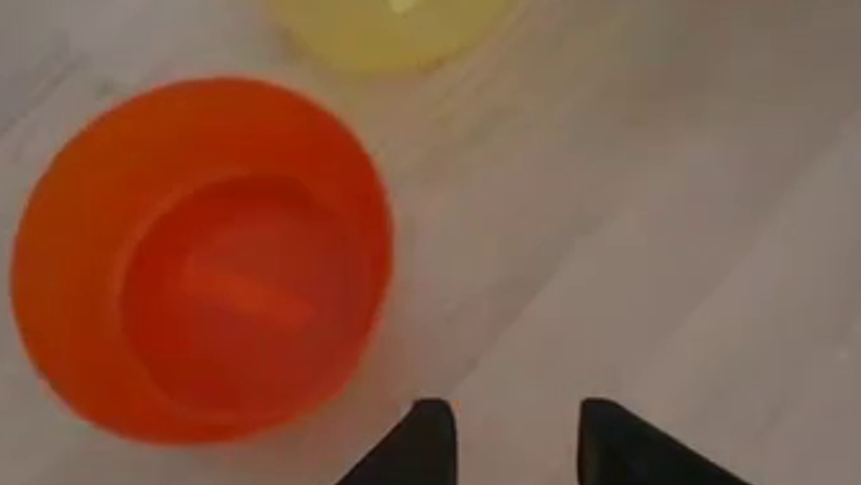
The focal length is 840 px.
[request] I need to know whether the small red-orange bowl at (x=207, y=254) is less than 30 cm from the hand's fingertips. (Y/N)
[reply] Y
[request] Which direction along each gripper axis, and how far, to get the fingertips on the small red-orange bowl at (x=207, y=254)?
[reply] 9.7 cm to the left, 3.3 cm down, 19.1 cm forward
